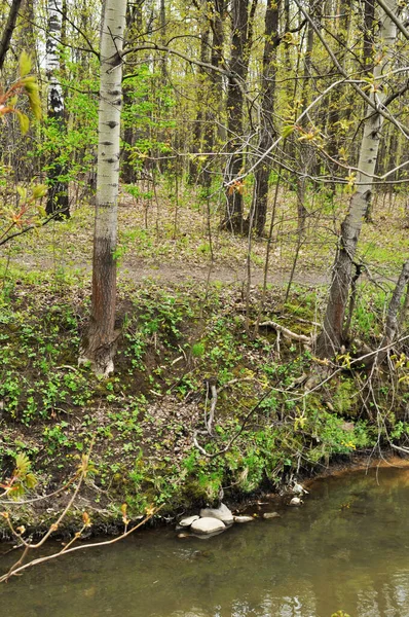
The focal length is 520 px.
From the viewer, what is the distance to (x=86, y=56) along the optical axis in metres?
15.2

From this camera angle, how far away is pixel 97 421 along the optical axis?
6.56 metres

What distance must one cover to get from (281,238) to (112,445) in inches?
195

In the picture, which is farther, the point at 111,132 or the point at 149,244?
the point at 149,244

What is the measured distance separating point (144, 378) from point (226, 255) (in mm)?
4612

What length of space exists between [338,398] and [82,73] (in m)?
9.51

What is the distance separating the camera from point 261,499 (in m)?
6.87

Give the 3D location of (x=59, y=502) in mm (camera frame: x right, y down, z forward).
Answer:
(-1624, 2164, 5844)

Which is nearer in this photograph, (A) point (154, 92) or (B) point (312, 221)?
(B) point (312, 221)

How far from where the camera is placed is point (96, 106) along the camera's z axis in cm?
900

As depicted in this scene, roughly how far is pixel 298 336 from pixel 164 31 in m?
8.97

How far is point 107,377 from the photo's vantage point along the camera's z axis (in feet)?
23.1

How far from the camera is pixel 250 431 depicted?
7.17 m

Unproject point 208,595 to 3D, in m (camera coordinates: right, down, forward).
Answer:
(0.04, 2.83, 5.15)

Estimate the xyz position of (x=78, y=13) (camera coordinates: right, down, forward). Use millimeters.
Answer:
(-3563, -8333, 14805)

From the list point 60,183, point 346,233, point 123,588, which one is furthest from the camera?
point 60,183

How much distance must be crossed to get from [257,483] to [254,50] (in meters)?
9.84

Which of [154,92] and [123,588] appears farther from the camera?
[154,92]

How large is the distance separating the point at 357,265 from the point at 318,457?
8.96 feet

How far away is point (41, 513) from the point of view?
5.71 meters

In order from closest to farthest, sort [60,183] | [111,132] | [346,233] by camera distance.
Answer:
1. [111,132]
2. [346,233]
3. [60,183]

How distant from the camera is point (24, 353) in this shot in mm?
6891

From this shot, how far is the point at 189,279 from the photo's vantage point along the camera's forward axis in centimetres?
951
